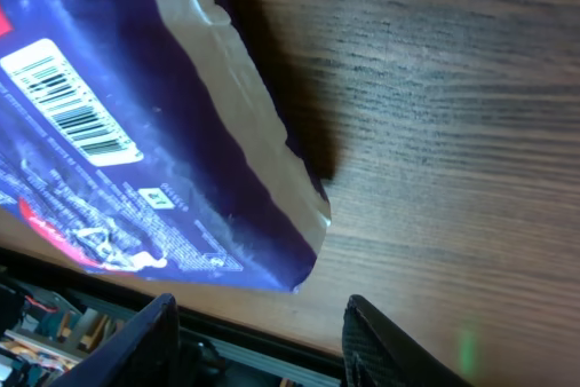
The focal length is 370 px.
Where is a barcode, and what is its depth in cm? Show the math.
Position in the image: (37, 66)
Edge pixels: (21, 48), (116, 164)
Size in pixels = sqrt((116 - 21)^2 + (164 - 48)^2) = 150 px
Actual size ≈ 3.0 cm
Distance from the camera = focal length * actual size / size in pixels = 370 * 3.0 / 150 = 7.4 cm
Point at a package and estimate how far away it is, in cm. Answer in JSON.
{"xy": [82, 96], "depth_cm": 7.6}
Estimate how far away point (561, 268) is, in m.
0.150
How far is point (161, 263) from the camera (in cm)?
12.3
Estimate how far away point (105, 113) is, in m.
0.078
